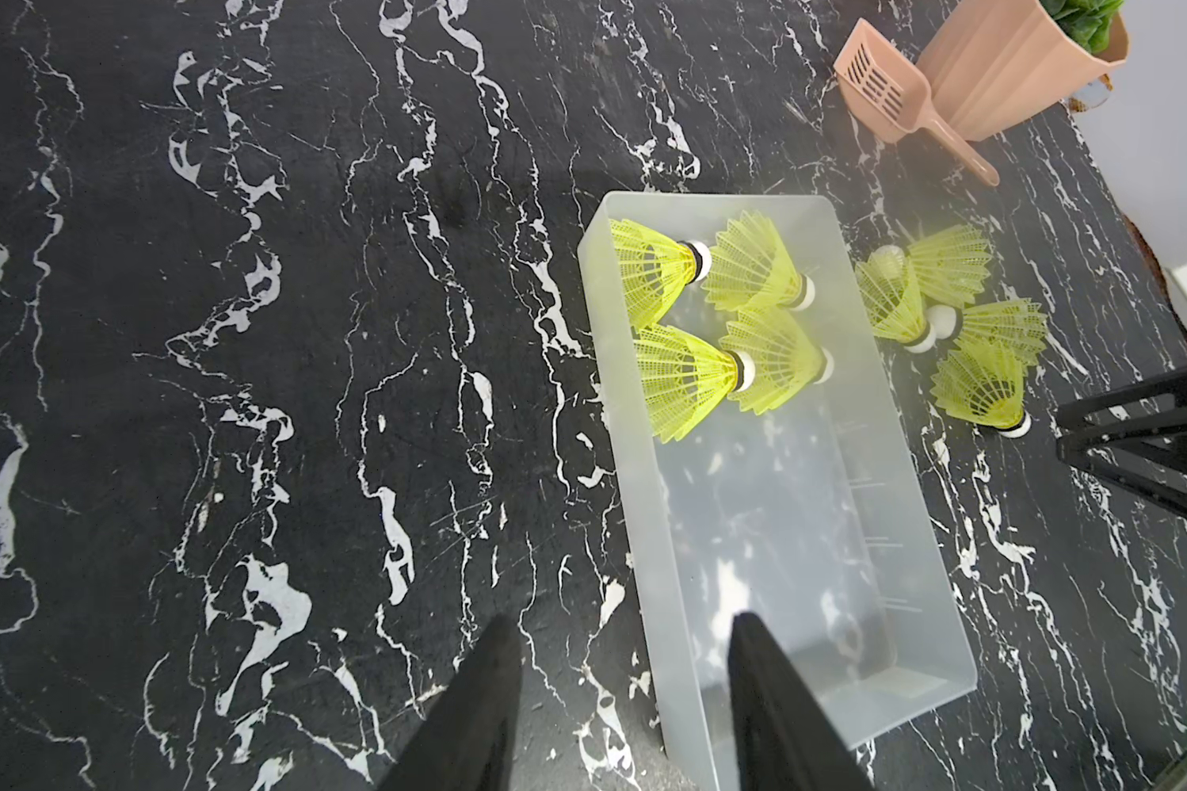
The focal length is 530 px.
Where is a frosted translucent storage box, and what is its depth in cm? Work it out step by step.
Position in the image: (775, 513)
Edges: (625, 517), (902, 432)
Span in pixels = √((902 - 625)² + (517 - 432)²) = 290 px
True span ≈ 18.1 cm
Depth = focal length × true span / span in pixels = 530 × 18.1 / 290 = 33.1 cm
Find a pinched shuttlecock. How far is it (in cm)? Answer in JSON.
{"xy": [664, 265], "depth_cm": 29.9}
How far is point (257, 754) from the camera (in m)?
0.223
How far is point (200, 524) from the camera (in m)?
0.239
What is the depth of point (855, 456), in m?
0.360
